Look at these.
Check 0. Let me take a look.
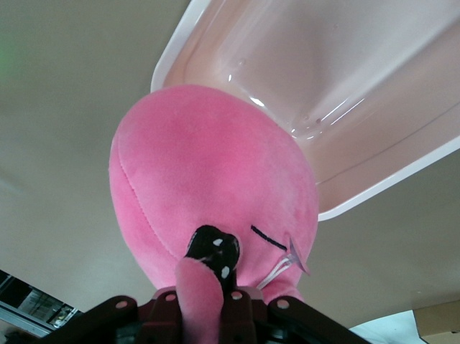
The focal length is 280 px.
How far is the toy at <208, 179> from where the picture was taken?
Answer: around 180 mm
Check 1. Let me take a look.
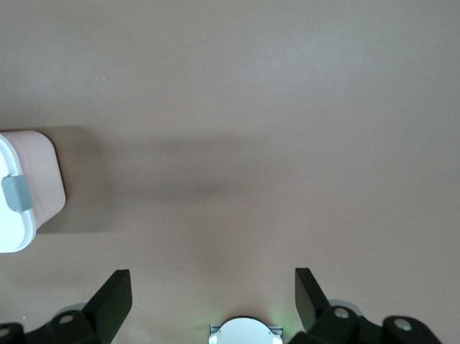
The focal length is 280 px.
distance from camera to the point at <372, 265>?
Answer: around 626 mm
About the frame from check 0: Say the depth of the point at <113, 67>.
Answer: around 408 mm
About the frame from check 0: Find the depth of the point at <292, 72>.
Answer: around 353 mm
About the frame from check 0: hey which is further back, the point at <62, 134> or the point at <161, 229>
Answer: the point at <62, 134>
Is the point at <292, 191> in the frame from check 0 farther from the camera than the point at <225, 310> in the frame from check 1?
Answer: no
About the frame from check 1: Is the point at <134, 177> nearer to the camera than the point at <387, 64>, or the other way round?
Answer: the point at <387, 64>
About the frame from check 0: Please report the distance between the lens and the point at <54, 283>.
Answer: around 927 mm
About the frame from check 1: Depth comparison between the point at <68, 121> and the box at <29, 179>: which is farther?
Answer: the point at <68, 121>
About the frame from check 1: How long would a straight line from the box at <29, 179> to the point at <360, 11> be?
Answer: around 681 mm
